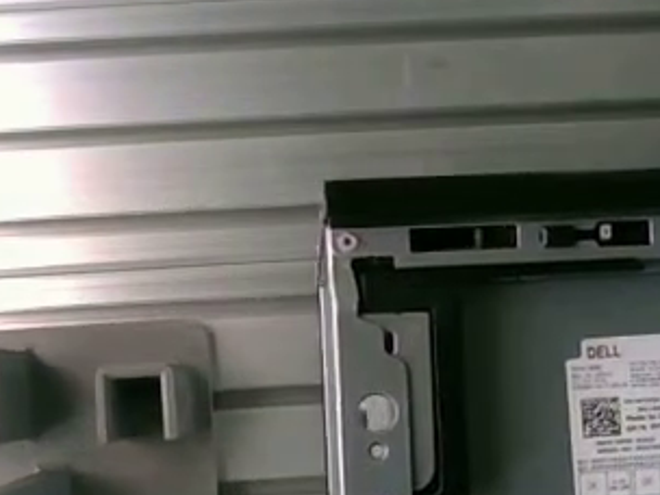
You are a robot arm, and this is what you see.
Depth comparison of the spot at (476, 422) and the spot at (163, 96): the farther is the spot at (163, 96).
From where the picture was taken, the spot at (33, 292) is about 378 millimeters away.
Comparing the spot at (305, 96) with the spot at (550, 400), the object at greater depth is the spot at (305, 96).
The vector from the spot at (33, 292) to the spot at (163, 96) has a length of 104 millimeters.
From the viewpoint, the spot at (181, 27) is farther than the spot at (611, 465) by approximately 180 millimeters.
